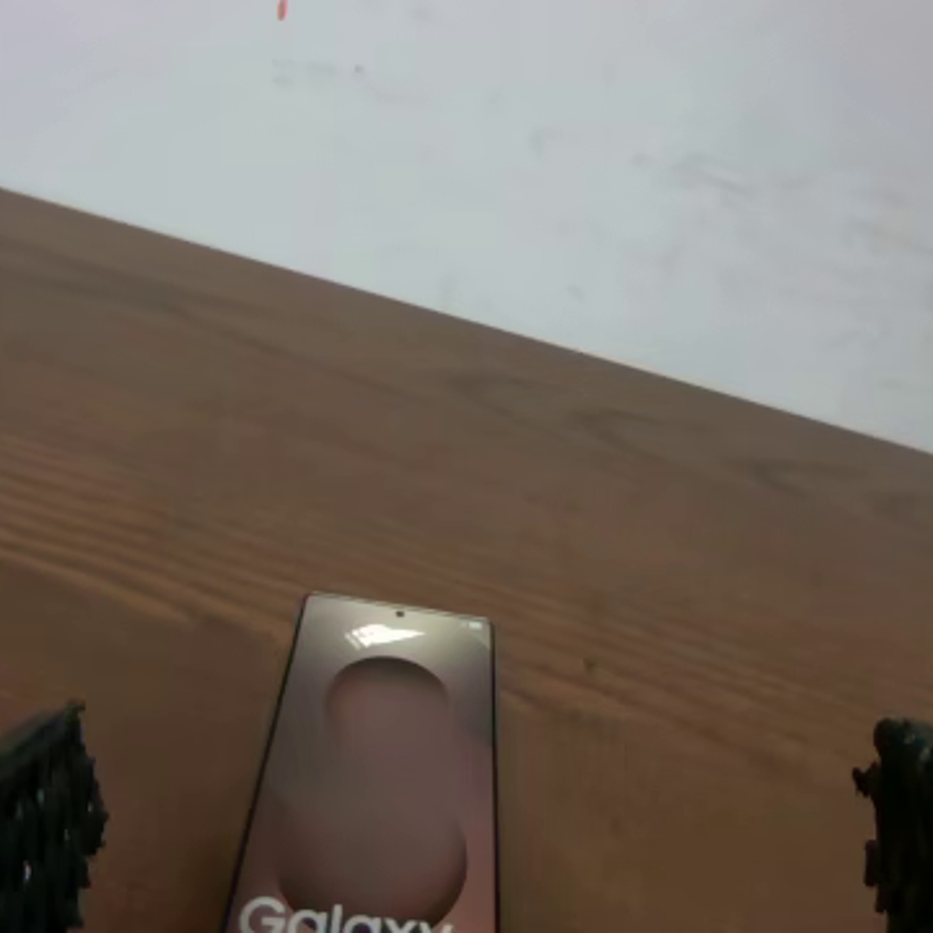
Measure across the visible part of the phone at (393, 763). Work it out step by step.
Real size ≈ 7.5 cm
Opposite edges: (263, 763), (493, 763)
Size in the image = 493 - 263 = 230 px
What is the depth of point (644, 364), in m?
0.617
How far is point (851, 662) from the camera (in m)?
0.397
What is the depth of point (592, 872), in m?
0.271
